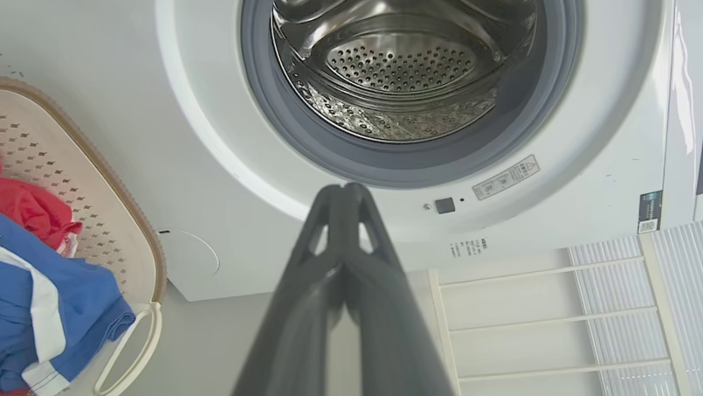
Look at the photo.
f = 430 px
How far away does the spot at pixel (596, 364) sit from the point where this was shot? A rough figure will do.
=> That's 72 inches.
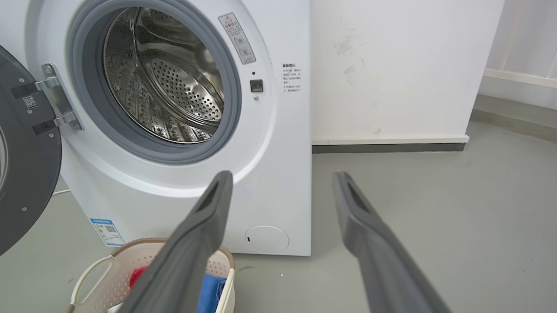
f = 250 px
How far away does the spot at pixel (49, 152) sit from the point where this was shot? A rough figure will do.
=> That's 19 inches.
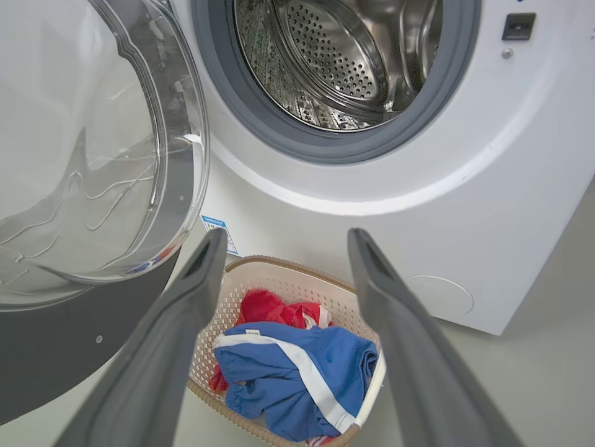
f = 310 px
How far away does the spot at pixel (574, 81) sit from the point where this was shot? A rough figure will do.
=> That's 10 inches.
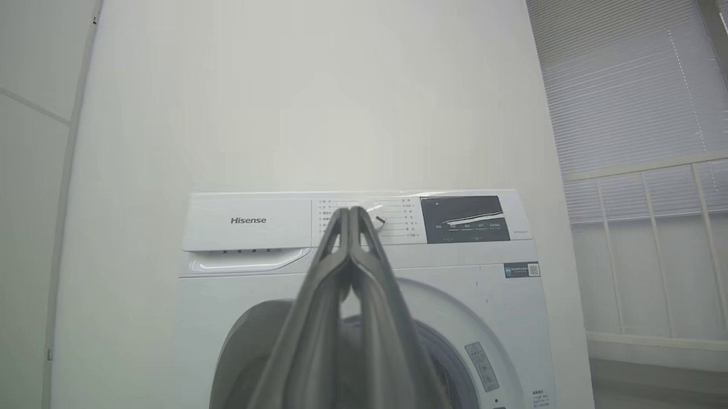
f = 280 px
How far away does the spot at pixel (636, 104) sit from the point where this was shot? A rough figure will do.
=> That's 58 inches.
